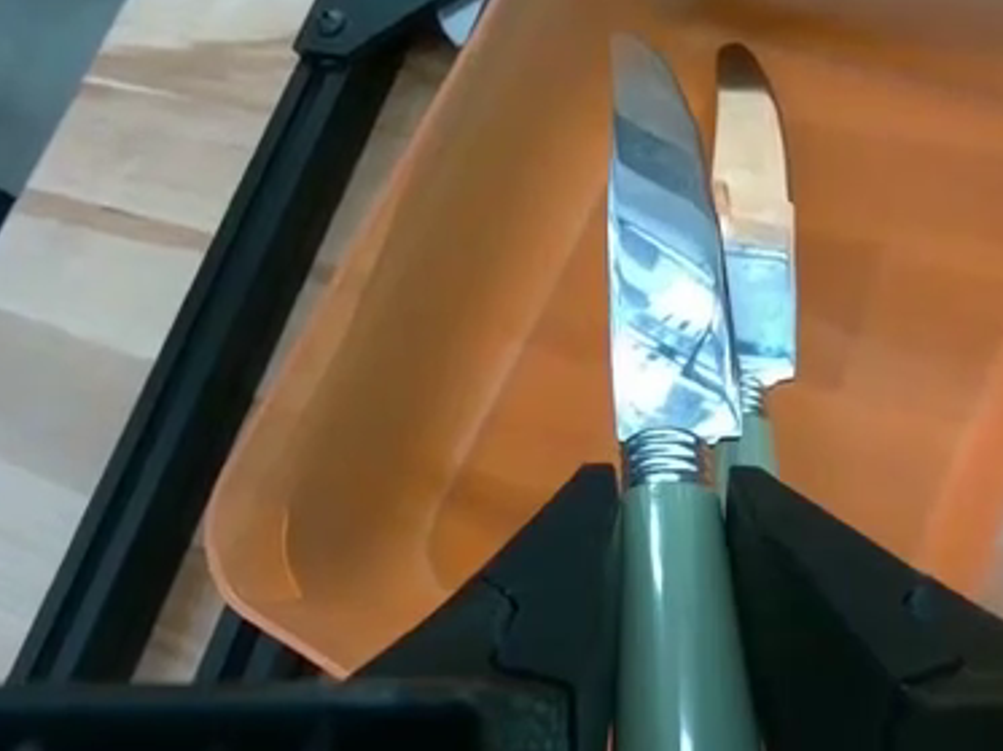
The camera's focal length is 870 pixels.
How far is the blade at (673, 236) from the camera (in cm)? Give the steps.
Physical size ≈ 1.4 cm
Edge pixels: (609, 242), (716, 233)
Size in pixels = √((716 − 609)² + (242 − 233)²) = 107 px
Distance from the camera = focal length × physical size ÷ size in pixels = 870 × 1.4 ÷ 107 = 11.4 cm
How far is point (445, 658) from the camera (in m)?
0.061
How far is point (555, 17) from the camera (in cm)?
19.8
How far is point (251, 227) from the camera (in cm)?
24.4
